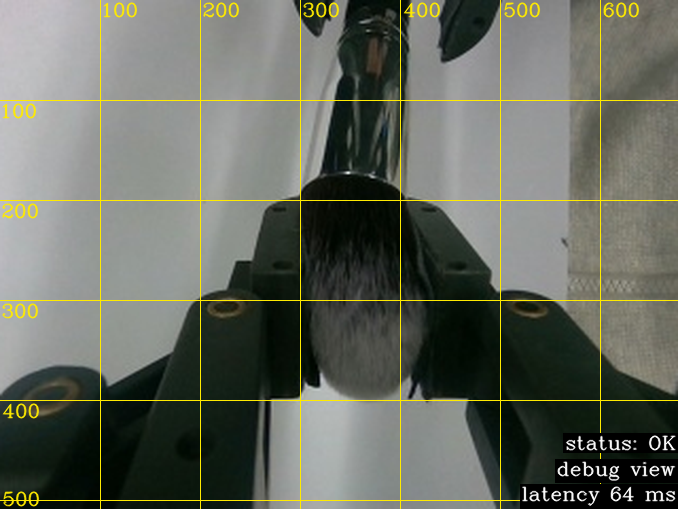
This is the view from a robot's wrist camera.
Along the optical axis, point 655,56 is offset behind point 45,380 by 17.1 centimetres.
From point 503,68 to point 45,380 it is 20.4 centimetres.
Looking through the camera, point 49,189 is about 16.3 centimetres away.
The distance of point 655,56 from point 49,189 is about 28.0 centimetres.
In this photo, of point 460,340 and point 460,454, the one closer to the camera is point 460,340.
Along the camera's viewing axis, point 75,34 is 17.6 centimetres out.
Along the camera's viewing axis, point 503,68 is 20.1 centimetres out.
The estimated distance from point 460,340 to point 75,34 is 18.7 centimetres.
